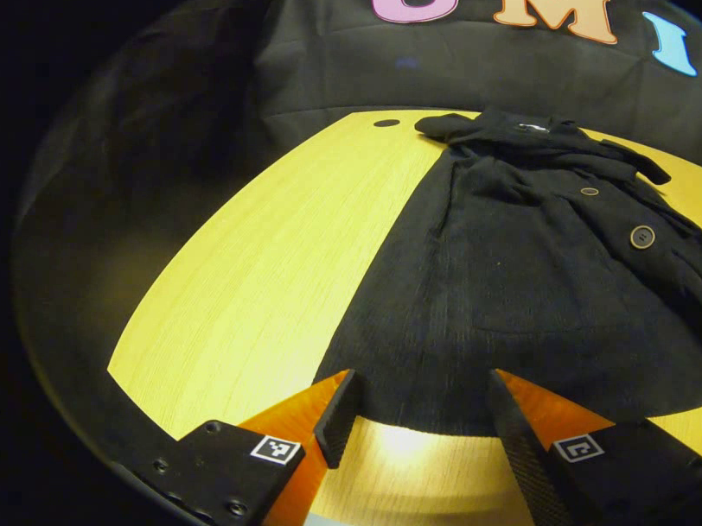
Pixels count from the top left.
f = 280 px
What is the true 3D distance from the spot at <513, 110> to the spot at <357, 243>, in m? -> Roughly 0.673 m in a straight line.
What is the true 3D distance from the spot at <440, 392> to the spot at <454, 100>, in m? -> Roughly 0.783 m in a straight line.
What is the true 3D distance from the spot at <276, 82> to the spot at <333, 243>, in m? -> Roughly 0.850 m in a straight line.
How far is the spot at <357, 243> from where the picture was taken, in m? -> 0.220 m or so.
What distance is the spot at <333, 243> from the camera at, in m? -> It's about 0.226 m away.
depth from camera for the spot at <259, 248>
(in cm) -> 24.7 cm, roughly.
